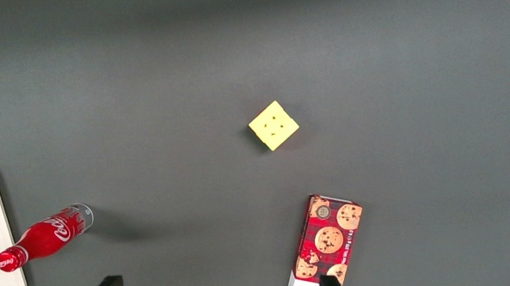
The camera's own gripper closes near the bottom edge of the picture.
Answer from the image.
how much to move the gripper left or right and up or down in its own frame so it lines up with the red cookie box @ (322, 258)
15.0 cm to the right; 15.3 cm down
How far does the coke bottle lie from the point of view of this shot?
46.1 cm
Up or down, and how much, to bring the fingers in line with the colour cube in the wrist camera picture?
7.1 cm up
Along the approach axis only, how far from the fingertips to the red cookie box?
39.1 cm
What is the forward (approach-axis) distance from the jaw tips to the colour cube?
37.0 cm
